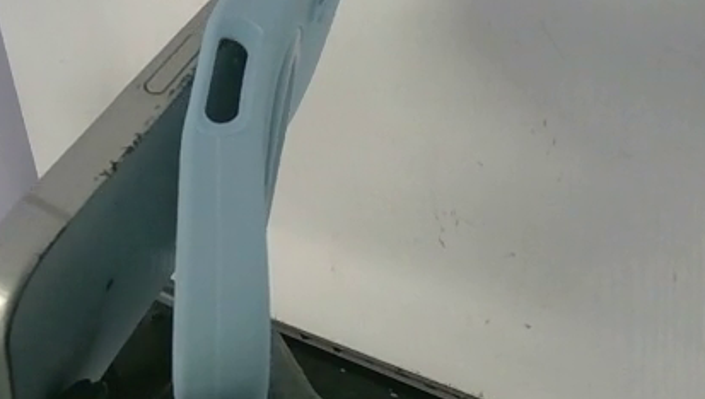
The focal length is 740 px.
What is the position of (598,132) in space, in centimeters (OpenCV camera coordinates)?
(7.8, -2.1, 25.1)

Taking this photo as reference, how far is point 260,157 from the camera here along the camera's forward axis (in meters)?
0.10

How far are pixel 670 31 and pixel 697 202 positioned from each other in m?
0.05

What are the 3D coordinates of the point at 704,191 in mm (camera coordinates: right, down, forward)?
(101, -2, 230)

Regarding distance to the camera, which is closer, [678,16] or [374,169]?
[678,16]

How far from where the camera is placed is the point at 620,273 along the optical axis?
258 mm

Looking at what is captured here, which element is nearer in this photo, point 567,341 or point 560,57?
point 560,57

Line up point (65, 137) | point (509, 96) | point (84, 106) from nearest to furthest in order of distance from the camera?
point (509, 96)
point (84, 106)
point (65, 137)

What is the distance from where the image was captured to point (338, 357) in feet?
1.31

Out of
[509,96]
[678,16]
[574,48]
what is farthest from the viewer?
[509,96]

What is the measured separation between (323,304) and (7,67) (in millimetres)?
525

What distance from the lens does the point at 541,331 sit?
0.29 m

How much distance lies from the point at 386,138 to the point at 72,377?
0.23 metres

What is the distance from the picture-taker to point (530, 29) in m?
0.26

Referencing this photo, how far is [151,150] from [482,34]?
0.19m

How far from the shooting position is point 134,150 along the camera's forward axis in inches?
4.24

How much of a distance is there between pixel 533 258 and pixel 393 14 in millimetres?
110

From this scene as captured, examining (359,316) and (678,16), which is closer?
(678,16)

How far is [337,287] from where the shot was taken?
383 mm

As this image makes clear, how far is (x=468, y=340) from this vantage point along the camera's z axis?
12.57 inches

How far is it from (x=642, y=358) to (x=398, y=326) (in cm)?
12.0

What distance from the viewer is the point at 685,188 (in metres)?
0.23

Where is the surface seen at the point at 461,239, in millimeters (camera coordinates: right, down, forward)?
(43, 17, 308)
